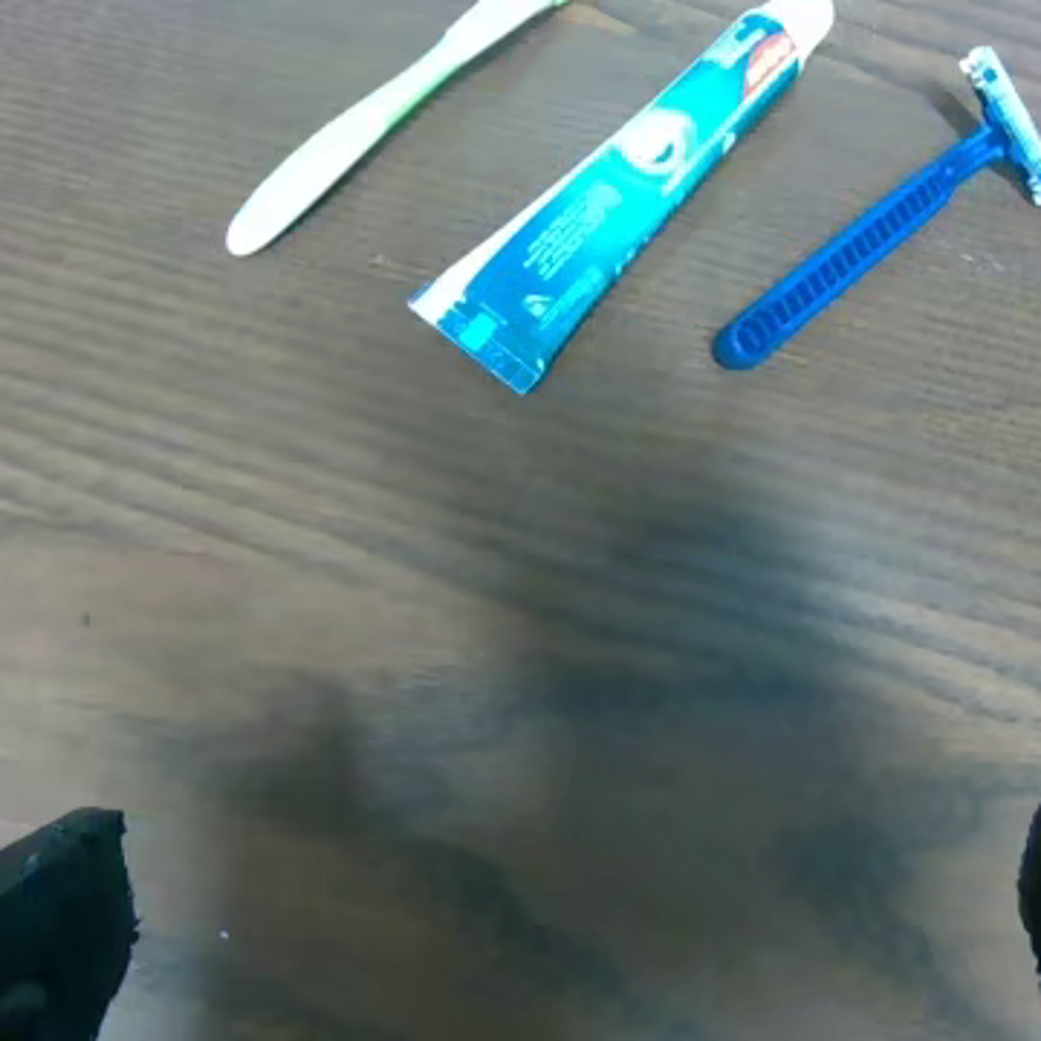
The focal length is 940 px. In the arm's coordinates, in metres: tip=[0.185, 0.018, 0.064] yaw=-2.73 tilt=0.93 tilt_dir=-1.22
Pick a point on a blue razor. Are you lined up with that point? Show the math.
Blue razor: at (1004, 140)
Where the gripper would land, going straight down: (512, 913)
Offset right in the image ≈ 0.121 m
Offset up in the image ≈ 0.186 m
Image right, in the arm's axes = (cos(yaw), sin(yaw)) = (cos(-2.73), sin(-2.73)) = (-0.916, -0.400)
Image up, in the arm's axes = (-sin(yaw), cos(yaw)) = (0.400, -0.916)
Move = offset right * image right + offset up * image up = 0.121 * (-0.916, -0.400) + 0.186 * (0.400, -0.916) = (-0.036, -0.219) m
Goal = tip + move = (0.185, 0.018) + (-0.036, -0.219) = (0.149, -0.201) m
Length of the move = sqrt((-0.036)^2 + (-0.219)^2) = 0.222 m
Lined up (within 0.02 m)? 0.222 >= 0.02, so no
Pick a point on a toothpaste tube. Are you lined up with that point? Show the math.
Toothpaste tube: at (510, 302)
Where the gripper would land, going straight down: (512, 913)
Offset right in the image ≈ -0.006 m
Offset up in the image ≈ 0.125 m
Image right, in the arm's axes = (cos(yaw), sin(yaw)) = (cos(-2.73), sin(-2.73)) = (-0.916, -0.400)
Image up, in the arm's axes = (-sin(yaw), cos(yaw)) = (0.400, -0.916)
Move = offset right * image right + offset up * image up = -0.006 * (-0.916, -0.400) + 0.125 * (0.400, -0.916) = (0.055, -0.112) m
Goal = tip + move = (0.185, 0.018) + (0.055, -0.112) = (0.240, -0.094) m
Length of the move = sqrt(0.055^2 + (-0.112)^2) = 0.125 m
Lined up (within 0.02 m)? 0.125 >= 0.02, so no
